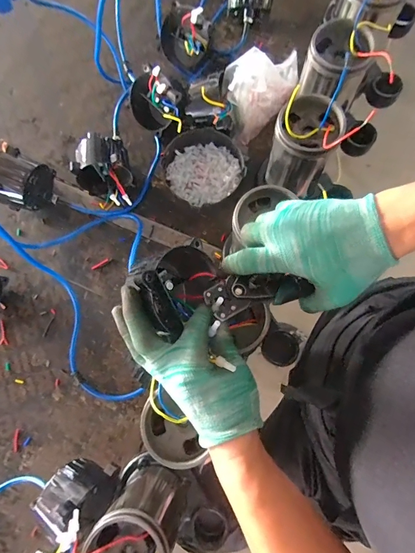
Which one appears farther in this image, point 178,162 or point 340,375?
point 178,162

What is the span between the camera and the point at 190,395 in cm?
28.8

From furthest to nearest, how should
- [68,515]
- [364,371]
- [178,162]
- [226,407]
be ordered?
[178,162] > [68,515] > [364,371] > [226,407]

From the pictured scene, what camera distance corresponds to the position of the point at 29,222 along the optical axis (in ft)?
2.017

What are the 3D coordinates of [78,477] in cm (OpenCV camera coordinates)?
(-16.5, 25.6, 41.5)

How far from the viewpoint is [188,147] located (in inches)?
24.09

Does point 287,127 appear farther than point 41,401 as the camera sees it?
No

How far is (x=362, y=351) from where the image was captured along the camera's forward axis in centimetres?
35.3

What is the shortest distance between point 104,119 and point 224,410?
606 mm

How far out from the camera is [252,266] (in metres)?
0.316

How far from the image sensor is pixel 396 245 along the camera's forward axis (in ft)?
0.946

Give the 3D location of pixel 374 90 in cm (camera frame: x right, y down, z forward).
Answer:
(31.4, -34.9, 60.9)

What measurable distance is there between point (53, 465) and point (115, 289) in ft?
0.998

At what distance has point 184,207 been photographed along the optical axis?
599 millimetres

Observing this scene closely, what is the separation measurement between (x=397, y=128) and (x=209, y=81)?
1412mm

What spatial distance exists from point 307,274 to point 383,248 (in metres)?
0.068

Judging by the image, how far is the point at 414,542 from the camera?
207 mm

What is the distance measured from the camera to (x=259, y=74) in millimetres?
554

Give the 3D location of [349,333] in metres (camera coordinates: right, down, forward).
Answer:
(0.175, 0.070, 0.400)

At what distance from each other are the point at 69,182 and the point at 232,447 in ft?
1.829

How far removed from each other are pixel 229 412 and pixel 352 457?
12.0cm

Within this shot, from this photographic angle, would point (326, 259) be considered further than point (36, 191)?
No

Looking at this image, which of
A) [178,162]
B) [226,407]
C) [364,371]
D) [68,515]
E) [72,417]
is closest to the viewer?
[226,407]
